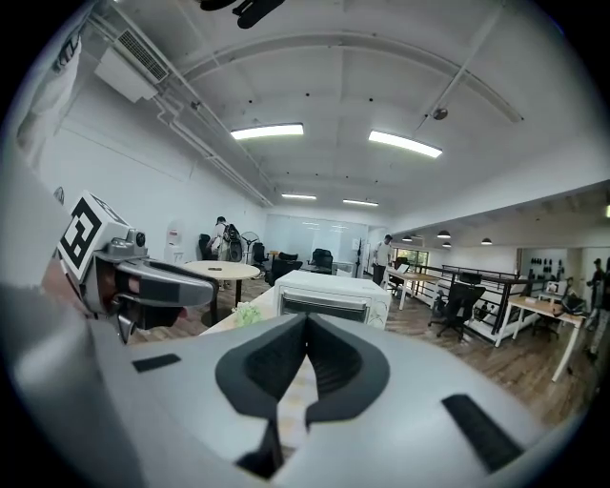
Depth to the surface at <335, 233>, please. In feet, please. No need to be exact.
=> about 18ft
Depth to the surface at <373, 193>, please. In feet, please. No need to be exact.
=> about 17ft
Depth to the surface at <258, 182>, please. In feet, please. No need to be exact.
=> about 15ft
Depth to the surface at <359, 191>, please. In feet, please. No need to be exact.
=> about 17ft
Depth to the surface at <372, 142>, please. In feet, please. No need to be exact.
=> about 9ft
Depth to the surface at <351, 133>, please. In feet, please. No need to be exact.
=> about 9ft
